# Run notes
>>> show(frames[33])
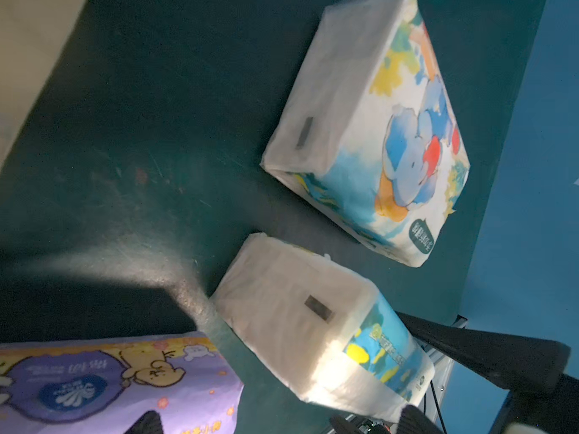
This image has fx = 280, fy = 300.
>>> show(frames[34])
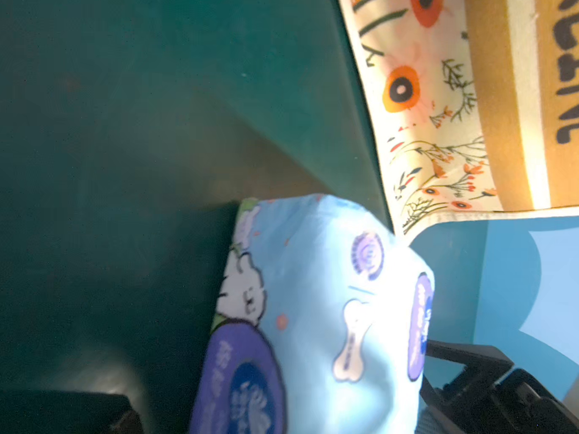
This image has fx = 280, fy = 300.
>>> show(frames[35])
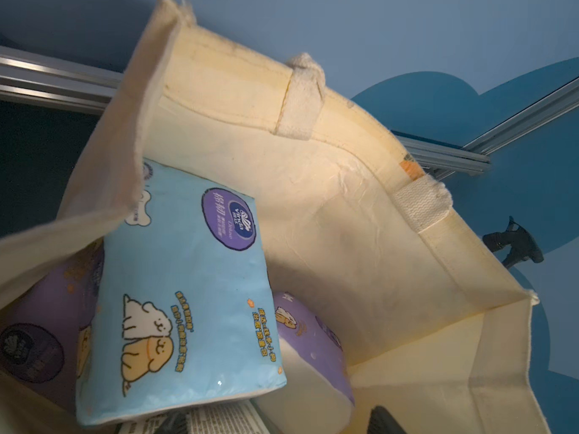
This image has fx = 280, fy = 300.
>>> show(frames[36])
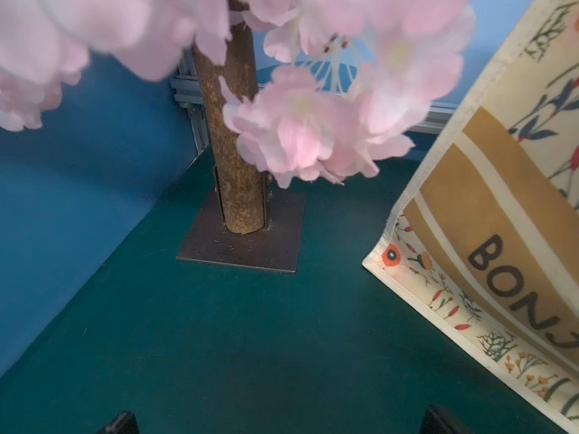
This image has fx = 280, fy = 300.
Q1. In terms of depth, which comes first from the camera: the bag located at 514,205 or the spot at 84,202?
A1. Between the bag located at 514,205 and the spot at 84,202, the lens is nearest to the bag located at 514,205.

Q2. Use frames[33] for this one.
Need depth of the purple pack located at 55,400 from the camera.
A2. The depth of the purple pack located at 55,400 is 9.6 cm.

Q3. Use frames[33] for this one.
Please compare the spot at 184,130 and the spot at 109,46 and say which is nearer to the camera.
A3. Comparing how far the spot at 184,130 and the spot at 109,46 are from the camera, the nearer is the spot at 109,46.

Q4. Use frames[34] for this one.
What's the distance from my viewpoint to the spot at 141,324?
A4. The spot at 141,324 lies at roughly 8.9 cm from the camera.

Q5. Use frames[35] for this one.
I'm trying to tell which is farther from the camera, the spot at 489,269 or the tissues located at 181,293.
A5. Between the spot at 489,269 and the tissues located at 181,293, the object deeper in the scene is the spot at 489,269.

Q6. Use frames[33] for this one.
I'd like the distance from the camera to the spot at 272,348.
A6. The depth of the spot at 272,348 is 13.0 cm.

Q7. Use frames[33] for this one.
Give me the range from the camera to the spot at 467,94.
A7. The spot at 467,94 sits 30.4 cm from the camera.

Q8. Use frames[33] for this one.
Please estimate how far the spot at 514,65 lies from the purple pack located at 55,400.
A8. The distance from the spot at 514,65 to the purple pack located at 55,400 is 49.0 cm.

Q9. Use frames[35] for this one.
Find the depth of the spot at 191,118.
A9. The range from the camera to the spot at 191,118 is 14.3 cm.

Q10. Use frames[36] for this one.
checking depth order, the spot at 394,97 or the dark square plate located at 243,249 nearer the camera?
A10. Comparing the spot at 394,97 with the dark square plate located at 243,249, the nearer to the camera is the spot at 394,97.

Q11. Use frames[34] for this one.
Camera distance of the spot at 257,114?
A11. The spot at 257,114 appears at a camera distance of 12.4 cm.

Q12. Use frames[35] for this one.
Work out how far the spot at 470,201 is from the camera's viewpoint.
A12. The distance between the lens and the spot at 470,201 is 66.5 cm.

